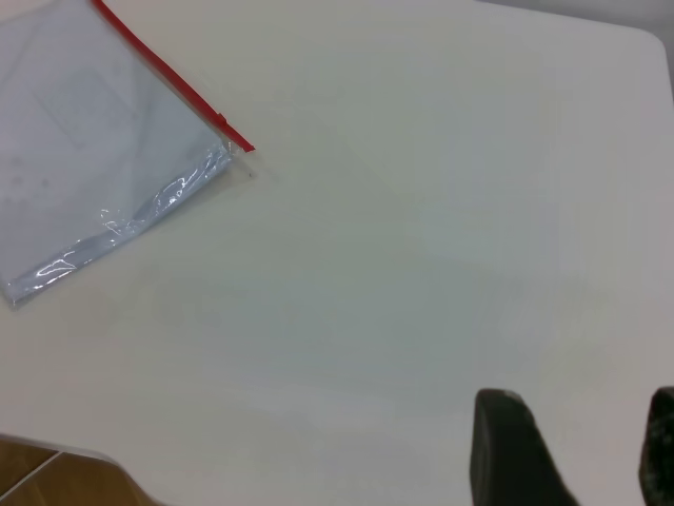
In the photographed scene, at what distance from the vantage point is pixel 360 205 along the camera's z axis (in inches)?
22.46

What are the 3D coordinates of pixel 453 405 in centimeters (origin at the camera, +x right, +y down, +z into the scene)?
(9.1, 11.0, 48.2)

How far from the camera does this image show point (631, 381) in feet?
1.625

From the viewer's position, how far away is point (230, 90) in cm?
63.3

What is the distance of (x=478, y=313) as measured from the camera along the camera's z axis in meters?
0.520

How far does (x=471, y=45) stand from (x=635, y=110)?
176 mm

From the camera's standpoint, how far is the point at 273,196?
0.572 meters

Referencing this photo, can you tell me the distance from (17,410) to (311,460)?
216 mm

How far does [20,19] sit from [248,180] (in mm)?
318

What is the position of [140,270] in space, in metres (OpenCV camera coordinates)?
(-0.157, 0.010, 0.531)

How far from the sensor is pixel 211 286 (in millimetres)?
526

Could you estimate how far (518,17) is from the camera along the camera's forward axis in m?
0.702

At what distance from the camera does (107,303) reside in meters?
0.515

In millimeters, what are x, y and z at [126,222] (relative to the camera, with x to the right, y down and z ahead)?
(-175, -31, 553)

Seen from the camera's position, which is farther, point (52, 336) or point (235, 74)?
point (235, 74)

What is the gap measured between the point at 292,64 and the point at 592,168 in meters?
0.309

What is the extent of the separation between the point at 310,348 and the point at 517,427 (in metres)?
0.400

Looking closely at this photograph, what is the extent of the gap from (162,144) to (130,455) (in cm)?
28.3

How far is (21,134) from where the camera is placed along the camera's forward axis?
597 millimetres

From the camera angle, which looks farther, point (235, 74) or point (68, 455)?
point (235, 74)
